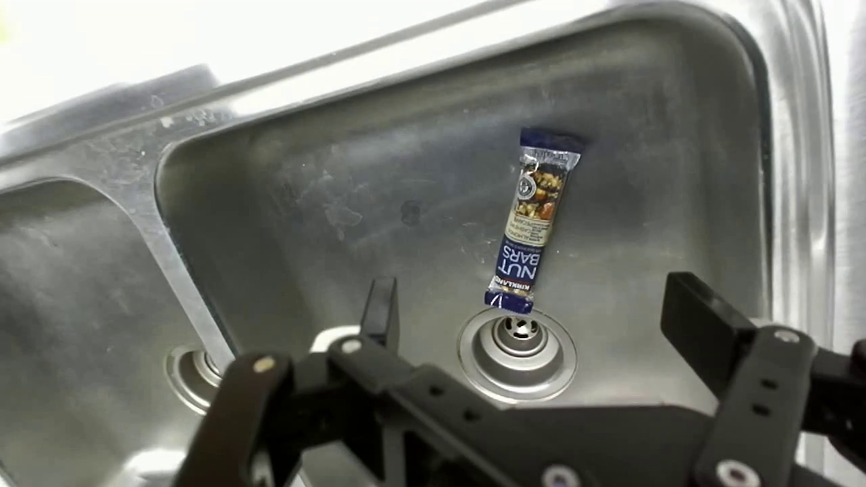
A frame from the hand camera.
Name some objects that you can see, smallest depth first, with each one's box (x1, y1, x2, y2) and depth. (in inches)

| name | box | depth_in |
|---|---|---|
| blue nut bar | [484, 129, 584, 314] | 14.7 |
| stainless steel sink | [156, 20, 769, 409] | 17.5 |
| metal sink drain | [458, 308, 576, 402] | 19.4 |
| stainless steel sink | [0, 181, 199, 487] | 23.1 |
| metal sink drain | [165, 346, 221, 414] | 24.5 |

